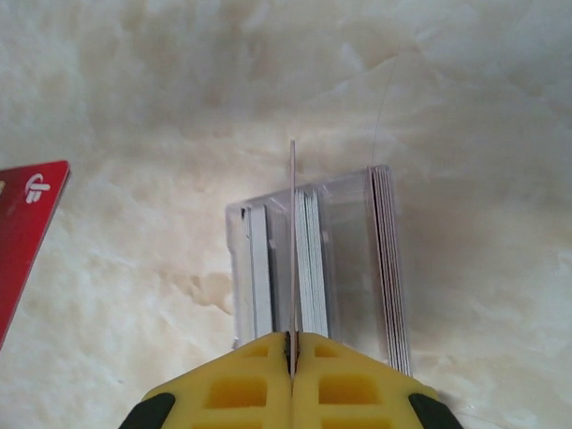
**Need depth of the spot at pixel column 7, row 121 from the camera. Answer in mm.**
477 mm

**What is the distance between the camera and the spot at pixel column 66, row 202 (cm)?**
38.4 cm

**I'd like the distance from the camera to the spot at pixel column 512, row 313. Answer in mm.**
173 mm

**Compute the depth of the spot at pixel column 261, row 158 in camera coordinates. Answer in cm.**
25.9 cm

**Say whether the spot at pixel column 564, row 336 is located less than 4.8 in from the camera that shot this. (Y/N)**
N

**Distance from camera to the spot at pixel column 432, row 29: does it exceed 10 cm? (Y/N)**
Y

